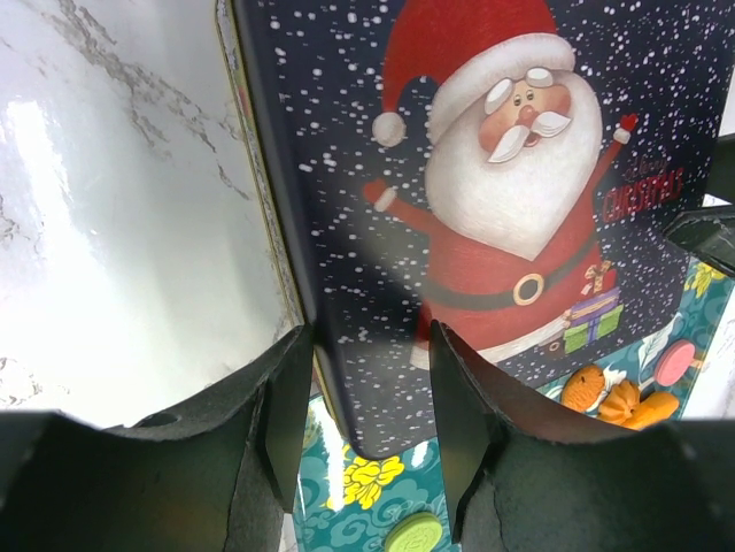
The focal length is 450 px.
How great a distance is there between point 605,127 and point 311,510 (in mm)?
250

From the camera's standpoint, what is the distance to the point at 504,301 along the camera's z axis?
0.162 metres

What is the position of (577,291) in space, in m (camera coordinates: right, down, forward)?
(0.079, 0.005, 0.176)

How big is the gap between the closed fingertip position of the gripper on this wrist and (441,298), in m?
0.027

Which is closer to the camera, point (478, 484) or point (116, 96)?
point (478, 484)

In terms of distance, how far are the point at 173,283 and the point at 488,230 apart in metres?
0.123

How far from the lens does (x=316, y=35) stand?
106 mm

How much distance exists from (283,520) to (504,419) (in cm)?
5.9

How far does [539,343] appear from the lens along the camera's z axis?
0.179 meters

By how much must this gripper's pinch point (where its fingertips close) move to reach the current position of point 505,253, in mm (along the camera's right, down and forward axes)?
(47, -27, 5)

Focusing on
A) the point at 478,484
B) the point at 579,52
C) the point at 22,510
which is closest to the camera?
the point at 22,510

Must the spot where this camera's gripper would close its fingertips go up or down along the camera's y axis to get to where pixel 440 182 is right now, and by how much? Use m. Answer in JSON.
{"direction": "up", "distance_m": 0.047}

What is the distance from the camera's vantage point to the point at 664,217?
0.182m

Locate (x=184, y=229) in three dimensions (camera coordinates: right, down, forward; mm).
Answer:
(-73, -19, 172)

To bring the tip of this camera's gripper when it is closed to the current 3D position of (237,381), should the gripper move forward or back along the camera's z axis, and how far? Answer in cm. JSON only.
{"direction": "back", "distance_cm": 5.4}

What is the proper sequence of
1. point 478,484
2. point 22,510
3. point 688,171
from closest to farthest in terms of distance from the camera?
point 22,510, point 478,484, point 688,171

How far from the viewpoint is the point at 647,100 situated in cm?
15.5

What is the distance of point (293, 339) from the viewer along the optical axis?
4.92 inches

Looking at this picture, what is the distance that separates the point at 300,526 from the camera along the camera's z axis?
0.882ft

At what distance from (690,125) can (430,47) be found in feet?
0.386

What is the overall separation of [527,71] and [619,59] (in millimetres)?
37

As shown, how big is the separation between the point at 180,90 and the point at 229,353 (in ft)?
0.362

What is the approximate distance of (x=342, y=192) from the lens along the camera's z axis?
0.403 feet

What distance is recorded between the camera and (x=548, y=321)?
176 mm

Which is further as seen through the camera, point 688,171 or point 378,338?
point 688,171

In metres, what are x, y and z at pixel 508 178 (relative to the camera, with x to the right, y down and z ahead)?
(0.043, -0.032, 0.143)

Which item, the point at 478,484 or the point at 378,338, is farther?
the point at 378,338
